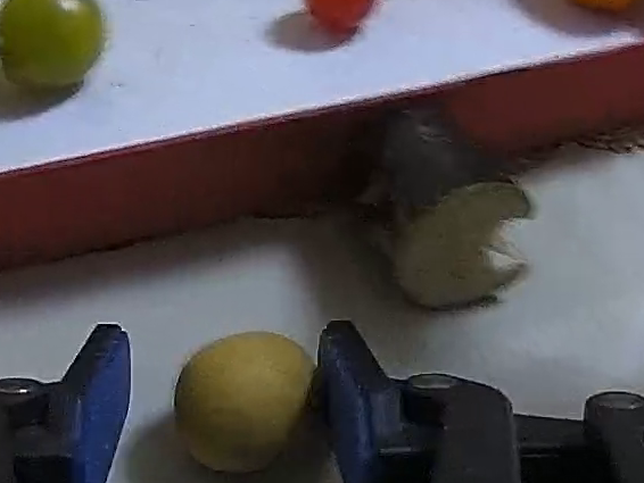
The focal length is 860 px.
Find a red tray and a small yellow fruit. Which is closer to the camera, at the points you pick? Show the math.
Red tray: pixel (49, 198), depth ≈ 18.0 cm
Small yellow fruit: pixel (242, 401), depth ≈ 12.9 cm
Depths: 12.9 < 18.0
Answer: small yellow fruit
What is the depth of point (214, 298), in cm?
18.7
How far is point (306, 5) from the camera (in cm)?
27.2
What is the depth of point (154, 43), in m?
0.275
